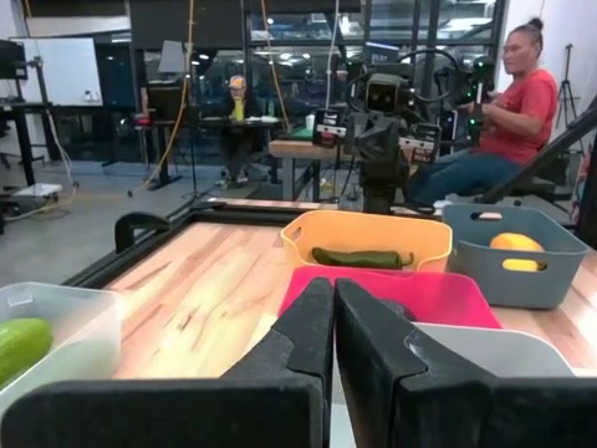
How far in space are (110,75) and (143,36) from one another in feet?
1.930

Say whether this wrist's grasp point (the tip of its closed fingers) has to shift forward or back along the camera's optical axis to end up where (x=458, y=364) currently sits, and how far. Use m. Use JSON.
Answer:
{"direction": "back", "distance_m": 0.048}

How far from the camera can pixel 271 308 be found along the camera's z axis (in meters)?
0.487

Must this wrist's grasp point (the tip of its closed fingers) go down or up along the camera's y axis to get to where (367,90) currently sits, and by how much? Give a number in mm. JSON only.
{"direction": "up", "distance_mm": 212}

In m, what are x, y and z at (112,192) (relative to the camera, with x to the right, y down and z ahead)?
(-2.070, -0.353, 4.453)

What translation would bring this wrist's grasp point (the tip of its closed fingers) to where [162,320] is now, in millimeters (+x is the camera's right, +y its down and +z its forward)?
(-165, 90, 347)

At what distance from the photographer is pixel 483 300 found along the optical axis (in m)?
0.373

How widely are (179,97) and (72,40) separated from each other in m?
1.311

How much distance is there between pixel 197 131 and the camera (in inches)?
176.58

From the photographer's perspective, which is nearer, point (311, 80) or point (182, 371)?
point (182, 371)

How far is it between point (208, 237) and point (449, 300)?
1.459ft

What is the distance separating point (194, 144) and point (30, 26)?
2.143 m

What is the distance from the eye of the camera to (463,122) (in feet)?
7.799

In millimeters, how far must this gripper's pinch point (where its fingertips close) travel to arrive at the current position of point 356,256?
458

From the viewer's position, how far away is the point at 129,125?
4901 millimetres

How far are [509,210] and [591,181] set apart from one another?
18.4 cm

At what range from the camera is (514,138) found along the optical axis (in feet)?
7.343

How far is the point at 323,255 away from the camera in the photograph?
58.0 cm

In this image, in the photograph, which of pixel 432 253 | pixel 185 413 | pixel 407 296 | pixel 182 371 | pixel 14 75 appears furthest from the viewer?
pixel 14 75

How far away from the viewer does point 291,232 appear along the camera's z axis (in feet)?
1.778

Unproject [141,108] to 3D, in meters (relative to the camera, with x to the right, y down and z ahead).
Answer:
(-1.718, -1.256, 4.378)

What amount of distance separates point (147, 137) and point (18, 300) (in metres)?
4.918

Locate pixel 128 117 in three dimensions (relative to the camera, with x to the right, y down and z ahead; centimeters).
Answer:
(-196.3, -122.9, 463.0)

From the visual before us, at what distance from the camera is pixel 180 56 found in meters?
4.204

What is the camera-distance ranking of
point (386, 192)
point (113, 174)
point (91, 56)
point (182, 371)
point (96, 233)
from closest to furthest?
point (182, 371)
point (386, 192)
point (96, 233)
point (91, 56)
point (113, 174)

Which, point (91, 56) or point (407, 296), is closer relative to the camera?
point (407, 296)

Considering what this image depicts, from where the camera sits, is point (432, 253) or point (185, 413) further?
point (432, 253)
